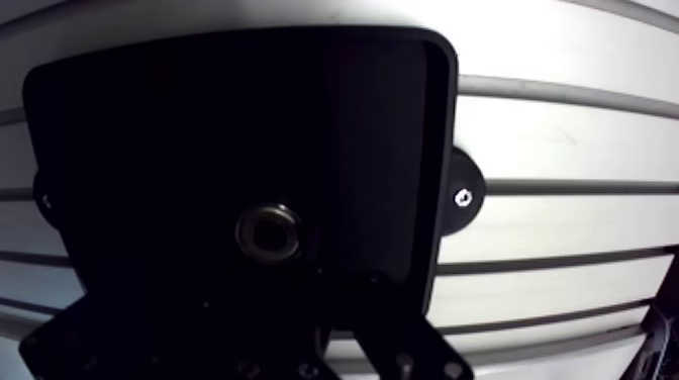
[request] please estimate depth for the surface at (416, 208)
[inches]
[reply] 7.1 inches.
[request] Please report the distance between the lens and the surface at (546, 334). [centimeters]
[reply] 23.4 centimeters.
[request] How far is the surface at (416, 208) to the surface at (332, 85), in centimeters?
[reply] 6.9 centimeters.
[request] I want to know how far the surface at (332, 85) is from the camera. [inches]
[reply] 6.1 inches.
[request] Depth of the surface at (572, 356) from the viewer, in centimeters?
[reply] 23.2 centimeters.
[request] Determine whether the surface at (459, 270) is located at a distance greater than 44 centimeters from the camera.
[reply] No.
